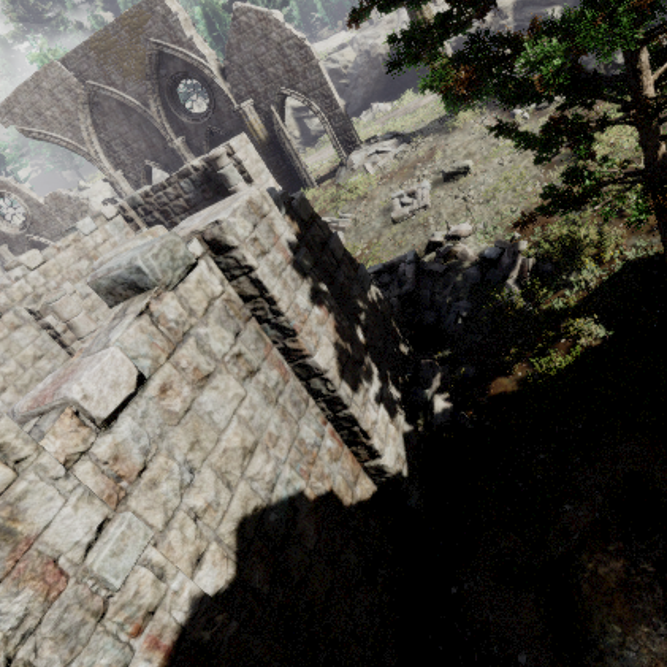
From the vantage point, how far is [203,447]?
5099 mm

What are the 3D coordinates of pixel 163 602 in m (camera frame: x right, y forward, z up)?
(-1.13, 3.85, -1.82)

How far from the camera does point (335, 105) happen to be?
800 inches

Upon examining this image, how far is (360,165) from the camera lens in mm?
20239

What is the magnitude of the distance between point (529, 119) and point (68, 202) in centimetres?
2226

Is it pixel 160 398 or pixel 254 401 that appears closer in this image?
pixel 160 398

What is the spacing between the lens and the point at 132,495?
14.2ft

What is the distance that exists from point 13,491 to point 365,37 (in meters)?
36.5

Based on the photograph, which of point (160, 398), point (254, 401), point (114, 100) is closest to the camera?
point (160, 398)

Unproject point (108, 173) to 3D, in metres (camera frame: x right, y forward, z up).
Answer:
(-10.65, 25.17, 7.82)

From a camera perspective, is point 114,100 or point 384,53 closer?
point 114,100

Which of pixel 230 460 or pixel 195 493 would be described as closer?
pixel 195 493

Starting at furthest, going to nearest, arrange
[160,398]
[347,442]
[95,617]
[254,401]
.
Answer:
[347,442] → [254,401] → [160,398] → [95,617]

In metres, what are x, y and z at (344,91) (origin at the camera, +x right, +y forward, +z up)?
(0.83, 33.89, 16.94)

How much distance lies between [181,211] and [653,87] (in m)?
14.7

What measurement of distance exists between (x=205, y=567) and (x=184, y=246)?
10.1ft

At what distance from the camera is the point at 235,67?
20.6m

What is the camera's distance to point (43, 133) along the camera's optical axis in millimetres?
24435

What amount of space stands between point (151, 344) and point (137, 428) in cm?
77

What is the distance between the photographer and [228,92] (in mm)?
21297

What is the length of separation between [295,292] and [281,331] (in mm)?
556

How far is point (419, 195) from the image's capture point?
16063mm

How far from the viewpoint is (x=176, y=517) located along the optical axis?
4637 mm
